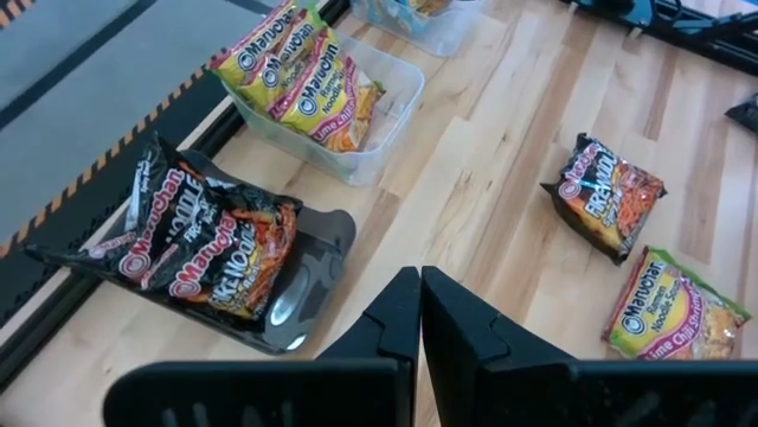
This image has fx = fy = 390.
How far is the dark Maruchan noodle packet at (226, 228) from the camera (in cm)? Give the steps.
Actual size ≈ 10.7 cm
Edge pixels: (203, 304), (240, 185)
Apparent size = sqrt((240 - 203)^2 + (304 - 185)^2) = 125 px
Depth = focal length * actual size / apparent size = 390 * 10.7 / 125 = 33.4 cm
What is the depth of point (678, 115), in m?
0.551
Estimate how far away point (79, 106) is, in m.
1.428
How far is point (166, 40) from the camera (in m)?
1.585
